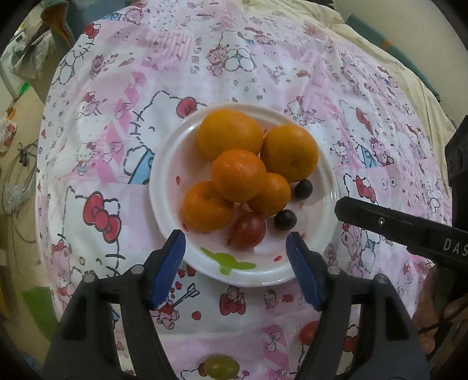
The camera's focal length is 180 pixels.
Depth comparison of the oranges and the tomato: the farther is the tomato.
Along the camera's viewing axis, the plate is 15.8cm out.
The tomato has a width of 3.1cm.
